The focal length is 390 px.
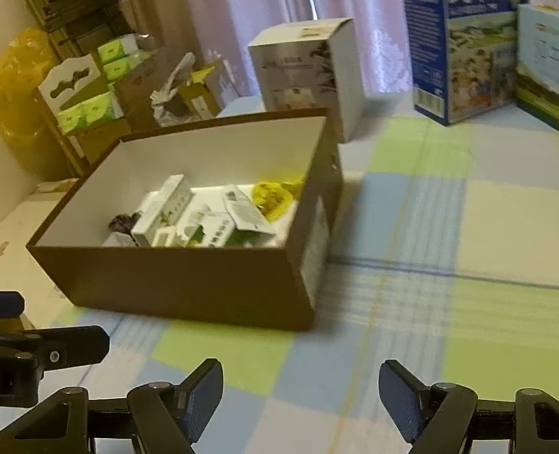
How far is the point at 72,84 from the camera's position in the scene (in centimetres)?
119.0

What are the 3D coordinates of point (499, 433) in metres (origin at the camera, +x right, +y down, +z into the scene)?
(0.052, 0.047, 0.071)

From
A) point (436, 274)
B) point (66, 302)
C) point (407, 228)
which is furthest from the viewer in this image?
point (66, 302)

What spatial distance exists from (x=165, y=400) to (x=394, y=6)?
1.481 meters

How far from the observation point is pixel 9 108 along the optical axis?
1.160m

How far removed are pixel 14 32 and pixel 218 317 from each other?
5.268 feet

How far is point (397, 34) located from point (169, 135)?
112.7 cm

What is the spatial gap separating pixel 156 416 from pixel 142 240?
0.441 metres

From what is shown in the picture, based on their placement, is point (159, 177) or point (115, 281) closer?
point (115, 281)

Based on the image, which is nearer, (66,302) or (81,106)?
(66,302)

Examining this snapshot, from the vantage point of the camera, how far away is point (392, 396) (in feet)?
0.351

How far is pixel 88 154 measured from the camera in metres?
1.187

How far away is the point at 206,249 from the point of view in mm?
310

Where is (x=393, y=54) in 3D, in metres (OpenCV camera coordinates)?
(0.423, -0.668, 1.343)

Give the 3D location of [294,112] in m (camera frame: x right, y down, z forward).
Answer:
(0.017, -0.139, 0.460)

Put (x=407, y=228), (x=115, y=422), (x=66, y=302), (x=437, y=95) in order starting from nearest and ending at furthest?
(x=115, y=422) → (x=407, y=228) → (x=66, y=302) → (x=437, y=95)

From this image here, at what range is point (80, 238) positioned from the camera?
1.574 feet

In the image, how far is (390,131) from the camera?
0.587m

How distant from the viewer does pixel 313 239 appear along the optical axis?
36.6 centimetres

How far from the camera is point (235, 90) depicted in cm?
122.2

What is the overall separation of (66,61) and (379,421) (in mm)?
1441

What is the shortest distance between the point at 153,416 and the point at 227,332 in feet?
1.018

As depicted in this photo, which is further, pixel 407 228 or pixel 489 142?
pixel 489 142
